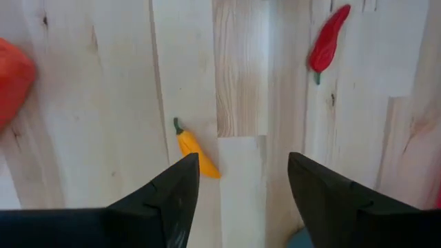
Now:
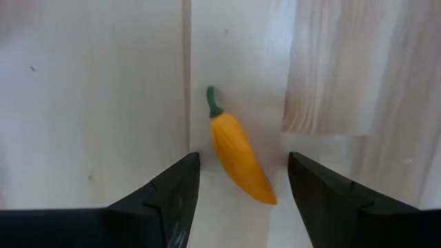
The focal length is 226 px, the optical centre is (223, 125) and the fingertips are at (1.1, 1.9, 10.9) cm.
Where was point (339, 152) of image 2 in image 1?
[252, 146]
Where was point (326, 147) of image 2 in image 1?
[244, 144]
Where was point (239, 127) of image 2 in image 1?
[193, 138]
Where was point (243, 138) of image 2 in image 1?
[195, 144]
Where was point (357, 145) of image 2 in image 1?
[261, 141]
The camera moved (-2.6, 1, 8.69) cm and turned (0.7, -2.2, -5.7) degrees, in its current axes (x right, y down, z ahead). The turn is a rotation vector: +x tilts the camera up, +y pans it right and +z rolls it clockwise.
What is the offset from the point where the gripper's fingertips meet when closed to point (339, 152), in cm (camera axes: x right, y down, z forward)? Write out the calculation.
Match in image 1: (252, 146)
Lens distortion: small
Corrected for the turn = (252, 146) rotated by (-0.7, 2.2, 5.7) degrees = (259, 152)
Disparity in x = 259 - 339 = -80 px
Pixels from centre = 259 - 223 = 36 px
Depth = (focal length · move right - pixels from centre · move ahead) / disparity = (226 · (-2.6) - 36 · 8.69) / (-80) = (-587.6 - 312.84) / (-80) = -900.44 / (-80) = 11.3 cm
Right of the camera = (x - centre x) · depth / focal length = (339 - 223) · 11.3 / 226 = 5.8 cm
Down from the camera = (y - centre y) · depth / focal length = (152 - 125) · 11.3 / 226 = 1.4 cm
From the fingertips = (right, down, depth) - fingertips = (5.8, 1.4, 11.3) - (1.1, 1.9, 10.9) = (4.7, -0.5, 0.4) cm
Is that point where the fingertips would close? maybe
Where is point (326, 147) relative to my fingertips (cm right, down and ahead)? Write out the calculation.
Match in image 1: (244, 144)
Lens distortion: small
Corrected for the turn = (244, 144) rotated by (-0.7, 2.2, 5.7) degrees = (251, 149)
Disparity in x = 251 - 326 = -75 px
Pixels from centre = 251 - 223 = 28 px
Depth = (focal length · move right - pixels from centre · move ahead) / disparity = (226 · (-2.6) - 28 · 8.69) / (-75) = (-587.6 - 243.32) / (-75) = -830.92 / (-75) = 11.1 cm
Right of the camera = (x - centre x) · depth / focal length = (326 - 223) · 11.1 / 226 = 5.1 cm
Down from the camera = (y - centre y) · depth / focal length = (147 - 125) · 11.1 / 226 = 1.1 cm
From the fingertips = (right, down, depth) - fingertips = (5.1, 1.1, 11.1) - (1.1, 1.9, 10.9) = (4.0, -0.8, 0.2) cm
Is that point where the fingertips would close? maybe
